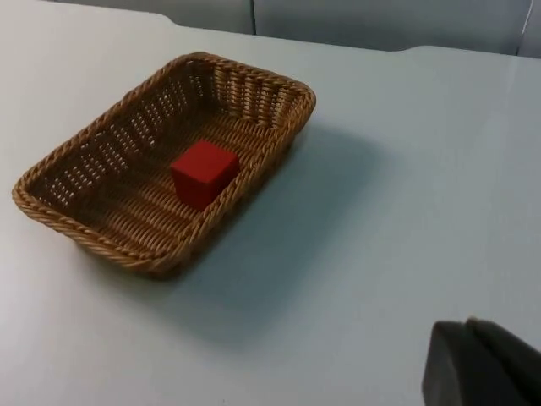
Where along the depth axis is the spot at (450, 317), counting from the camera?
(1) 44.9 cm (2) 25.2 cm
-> 1
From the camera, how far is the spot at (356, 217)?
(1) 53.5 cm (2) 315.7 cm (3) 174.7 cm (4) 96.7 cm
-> 1
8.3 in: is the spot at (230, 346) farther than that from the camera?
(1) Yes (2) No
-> 1
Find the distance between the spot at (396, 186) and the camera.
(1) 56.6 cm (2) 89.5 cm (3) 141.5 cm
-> 1
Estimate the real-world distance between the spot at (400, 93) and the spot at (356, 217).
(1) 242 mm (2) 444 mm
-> 1
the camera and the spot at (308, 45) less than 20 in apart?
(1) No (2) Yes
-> 1
